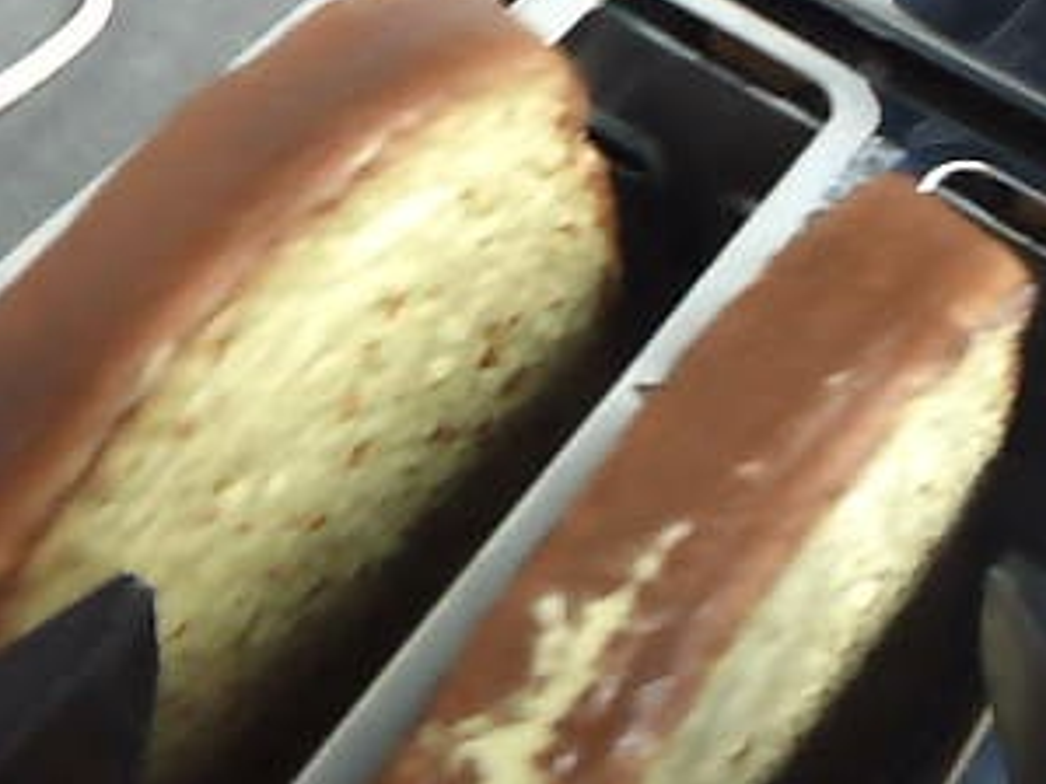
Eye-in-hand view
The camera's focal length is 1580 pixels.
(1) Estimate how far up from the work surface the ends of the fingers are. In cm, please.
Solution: I'd estimate 22.8 centimeters.
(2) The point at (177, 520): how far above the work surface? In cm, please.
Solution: It's 20.5 centimeters up.
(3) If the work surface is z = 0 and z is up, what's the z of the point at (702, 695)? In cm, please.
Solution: Its height is 22.3 centimeters.
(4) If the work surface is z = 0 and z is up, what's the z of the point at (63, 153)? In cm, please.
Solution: Its height is 0.0 centimeters.
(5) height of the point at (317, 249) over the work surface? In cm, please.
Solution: It's 22.3 centimeters up.
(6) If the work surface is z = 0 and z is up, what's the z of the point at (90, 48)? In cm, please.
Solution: Its height is 0.0 centimeters.
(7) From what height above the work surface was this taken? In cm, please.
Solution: It's 34.6 centimeters up.
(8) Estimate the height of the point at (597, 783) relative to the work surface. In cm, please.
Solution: It's 22.3 centimeters up.
